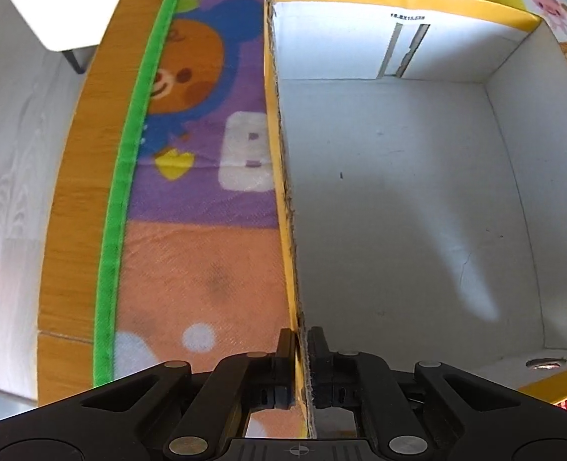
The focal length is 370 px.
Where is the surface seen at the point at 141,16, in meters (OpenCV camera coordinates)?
(-0.103, -0.154, 0.223)

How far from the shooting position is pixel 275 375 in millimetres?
100

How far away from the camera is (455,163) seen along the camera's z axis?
0.19m

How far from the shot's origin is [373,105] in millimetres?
194

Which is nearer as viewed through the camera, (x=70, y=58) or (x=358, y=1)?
(x=358, y=1)

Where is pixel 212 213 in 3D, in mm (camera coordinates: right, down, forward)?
(-37, -9, 193)

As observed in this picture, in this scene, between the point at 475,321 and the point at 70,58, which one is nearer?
the point at 475,321

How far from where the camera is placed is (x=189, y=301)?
18.4 cm

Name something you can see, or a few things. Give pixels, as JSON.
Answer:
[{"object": "yellow box", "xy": [280, 157]}]

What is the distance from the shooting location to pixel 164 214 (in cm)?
19.2

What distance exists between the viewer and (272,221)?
0.19 metres

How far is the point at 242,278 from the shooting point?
18.7 centimetres

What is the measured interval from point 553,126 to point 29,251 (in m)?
0.89

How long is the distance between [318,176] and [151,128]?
101mm

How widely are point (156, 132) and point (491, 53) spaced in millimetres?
198

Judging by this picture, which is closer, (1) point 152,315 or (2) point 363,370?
(2) point 363,370

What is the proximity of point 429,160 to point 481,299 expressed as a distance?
0.08 m

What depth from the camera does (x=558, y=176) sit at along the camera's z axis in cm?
16.0
